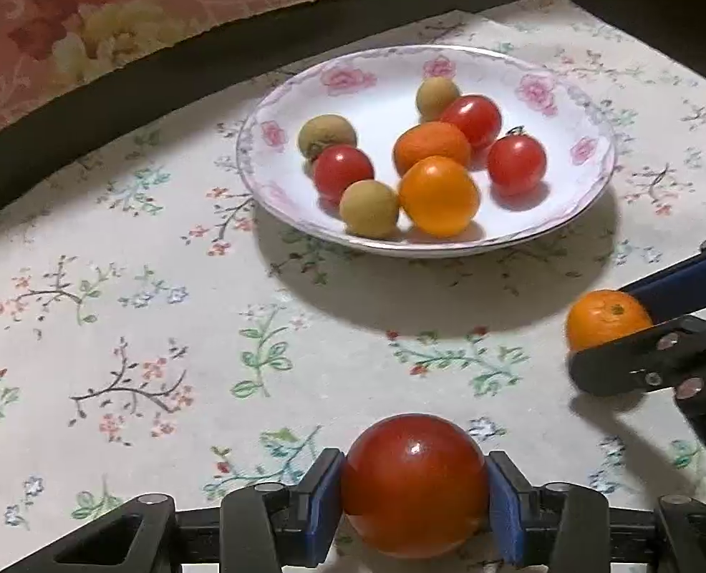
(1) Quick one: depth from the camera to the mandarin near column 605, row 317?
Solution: approximately 16.7 centimeters
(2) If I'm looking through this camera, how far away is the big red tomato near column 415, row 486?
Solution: approximately 11.7 centimeters
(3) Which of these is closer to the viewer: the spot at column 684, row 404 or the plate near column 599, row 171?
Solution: the spot at column 684, row 404
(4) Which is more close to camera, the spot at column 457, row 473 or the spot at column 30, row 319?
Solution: the spot at column 457, row 473
